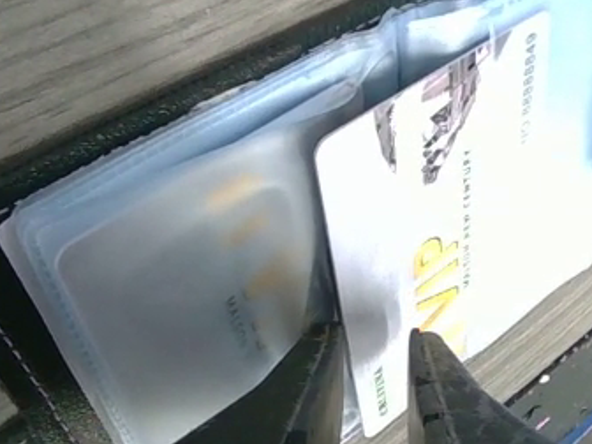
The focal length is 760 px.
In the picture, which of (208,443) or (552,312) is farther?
(552,312)

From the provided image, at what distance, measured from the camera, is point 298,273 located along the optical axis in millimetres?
133

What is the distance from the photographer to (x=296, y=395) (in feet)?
0.339

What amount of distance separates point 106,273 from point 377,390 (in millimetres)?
76

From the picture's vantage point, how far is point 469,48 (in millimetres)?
129

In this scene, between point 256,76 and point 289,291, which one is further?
point 289,291

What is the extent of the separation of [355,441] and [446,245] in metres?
0.065

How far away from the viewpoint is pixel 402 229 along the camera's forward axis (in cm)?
14.1

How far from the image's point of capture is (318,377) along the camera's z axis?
114mm

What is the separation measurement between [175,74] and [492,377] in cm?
15.3

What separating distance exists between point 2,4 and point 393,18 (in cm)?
5.8

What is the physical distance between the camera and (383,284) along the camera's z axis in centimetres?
14.6

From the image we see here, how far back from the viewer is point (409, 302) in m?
0.155

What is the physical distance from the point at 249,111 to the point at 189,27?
0.58 inches

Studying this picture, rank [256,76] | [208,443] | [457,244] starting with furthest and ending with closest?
[457,244] > [256,76] > [208,443]

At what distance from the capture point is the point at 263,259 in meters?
0.127

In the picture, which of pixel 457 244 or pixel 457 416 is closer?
pixel 457 416

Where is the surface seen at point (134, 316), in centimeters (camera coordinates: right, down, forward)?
(-2.4, 1.4, 11.7)

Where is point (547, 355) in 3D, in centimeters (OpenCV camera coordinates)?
(8.3, 4.4, 24.2)

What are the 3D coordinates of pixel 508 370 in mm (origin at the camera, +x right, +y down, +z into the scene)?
(66, 46, 228)

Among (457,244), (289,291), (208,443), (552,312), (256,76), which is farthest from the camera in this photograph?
(552,312)

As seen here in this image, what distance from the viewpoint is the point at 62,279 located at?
4.21 inches

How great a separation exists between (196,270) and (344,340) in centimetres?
4.1
